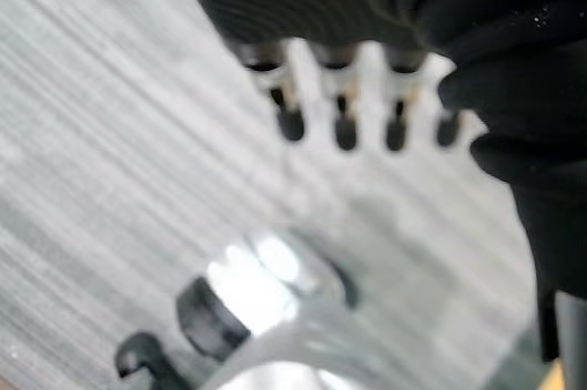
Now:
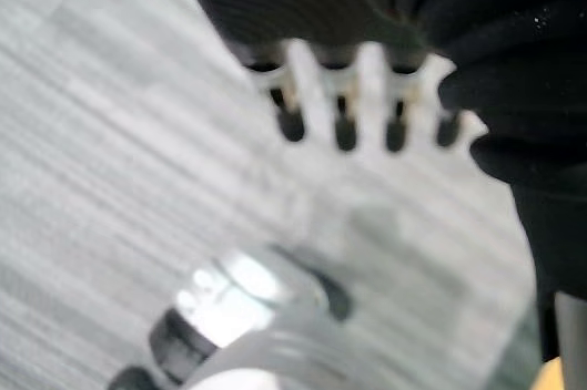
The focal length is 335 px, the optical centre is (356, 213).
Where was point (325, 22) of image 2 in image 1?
on the gripper
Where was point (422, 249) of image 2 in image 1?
[432, 249]
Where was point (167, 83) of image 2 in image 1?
[200, 60]
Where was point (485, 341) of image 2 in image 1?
[485, 345]
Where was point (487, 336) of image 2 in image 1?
[487, 340]
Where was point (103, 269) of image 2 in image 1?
[123, 235]
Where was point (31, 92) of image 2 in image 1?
[69, 55]
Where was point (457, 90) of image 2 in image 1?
on the gripper
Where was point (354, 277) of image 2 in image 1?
[363, 269]
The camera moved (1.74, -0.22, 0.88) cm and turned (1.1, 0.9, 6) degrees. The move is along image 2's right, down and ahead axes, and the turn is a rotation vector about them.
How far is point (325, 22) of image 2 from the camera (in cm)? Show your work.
In image 1: it moves with the camera, so can't triangulate
Estimated depth ≈ 9.2 cm
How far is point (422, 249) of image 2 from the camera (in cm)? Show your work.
In image 1: (432, 249)
Lens distortion: small
Without the rotation = (432, 249) rotated by (-1.1, -0.9, -6) degrees = (430, 248)
Shift in x = 430 - 422 = 8 px, too small to triangulate
Estimated depth ≈ 59.1 cm
